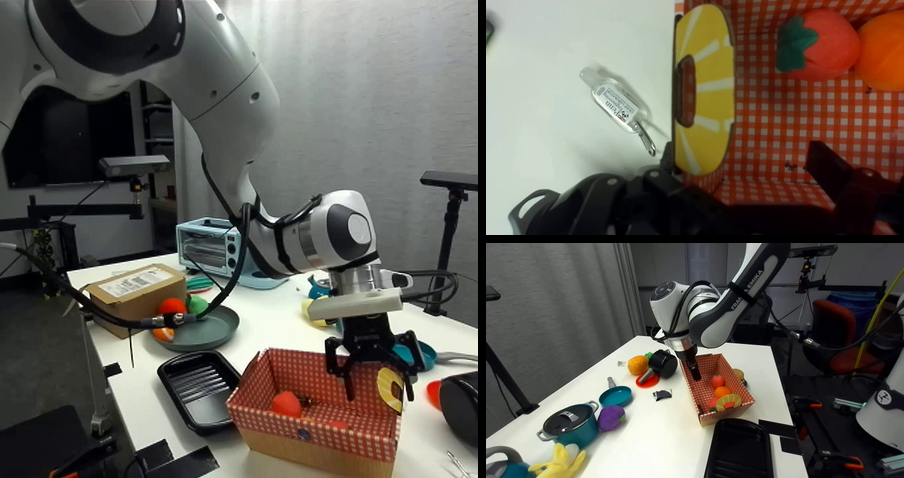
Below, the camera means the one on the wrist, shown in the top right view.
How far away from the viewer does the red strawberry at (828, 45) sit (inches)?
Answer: roughly 6.8 in
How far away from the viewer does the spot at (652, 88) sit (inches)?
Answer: roughly 11.1 in
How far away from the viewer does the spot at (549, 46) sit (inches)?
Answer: roughly 13.1 in
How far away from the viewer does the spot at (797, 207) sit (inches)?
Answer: roughly 3.7 in
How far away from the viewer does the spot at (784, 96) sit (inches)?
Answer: roughly 9.2 in
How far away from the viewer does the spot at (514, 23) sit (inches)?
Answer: roughly 13.9 in
